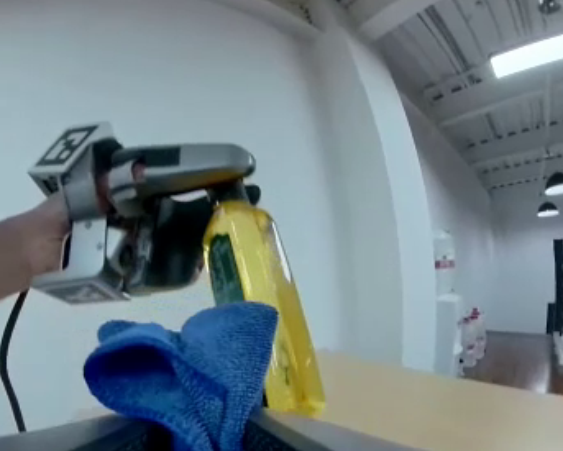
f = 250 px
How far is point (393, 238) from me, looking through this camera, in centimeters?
118.9 cm

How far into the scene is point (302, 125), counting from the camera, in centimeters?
130.3 cm

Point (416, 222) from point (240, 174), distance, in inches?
55.3 in

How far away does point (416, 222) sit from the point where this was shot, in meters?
1.361 m

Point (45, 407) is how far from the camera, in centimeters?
36.0 cm

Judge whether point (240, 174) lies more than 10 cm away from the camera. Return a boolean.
true

